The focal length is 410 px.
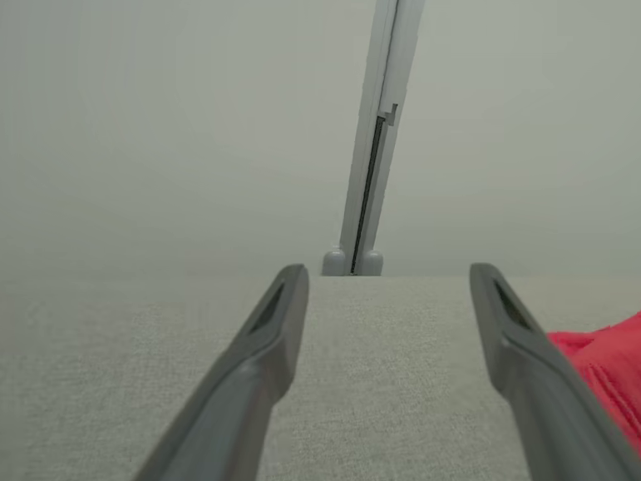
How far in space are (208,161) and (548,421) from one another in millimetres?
615

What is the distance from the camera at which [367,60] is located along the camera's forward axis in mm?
596

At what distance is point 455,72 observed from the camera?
0.62 metres

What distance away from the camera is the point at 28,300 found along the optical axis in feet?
1.09

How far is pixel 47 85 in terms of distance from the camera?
55.7cm

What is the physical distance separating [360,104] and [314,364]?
457 mm

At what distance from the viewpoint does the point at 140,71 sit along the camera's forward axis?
564mm

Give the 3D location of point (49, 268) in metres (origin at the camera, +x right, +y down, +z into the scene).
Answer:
(-0.386, 0.041, 0.656)

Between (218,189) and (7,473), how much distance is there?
48.0 centimetres

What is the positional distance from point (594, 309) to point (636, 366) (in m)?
0.21

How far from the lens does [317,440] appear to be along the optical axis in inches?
8.63

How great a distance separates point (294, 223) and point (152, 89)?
26.8 centimetres

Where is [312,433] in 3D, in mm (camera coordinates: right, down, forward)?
(-4, 106, 223)

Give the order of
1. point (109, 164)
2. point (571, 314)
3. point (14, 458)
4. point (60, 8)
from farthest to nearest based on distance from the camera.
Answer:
1. point (109, 164)
2. point (60, 8)
3. point (571, 314)
4. point (14, 458)

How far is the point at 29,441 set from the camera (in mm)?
217

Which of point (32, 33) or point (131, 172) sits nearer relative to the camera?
point (32, 33)

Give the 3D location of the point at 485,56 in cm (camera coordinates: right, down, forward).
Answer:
(25.9, -29.4, 61.1)

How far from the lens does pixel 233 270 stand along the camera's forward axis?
0.71 m

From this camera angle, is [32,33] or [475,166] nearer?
[32,33]

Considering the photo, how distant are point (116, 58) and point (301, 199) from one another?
0.30m

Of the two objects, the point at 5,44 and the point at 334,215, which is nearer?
the point at 5,44

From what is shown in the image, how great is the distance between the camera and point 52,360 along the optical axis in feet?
0.89

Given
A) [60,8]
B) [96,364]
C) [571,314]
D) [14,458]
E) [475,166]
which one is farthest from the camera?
[475,166]
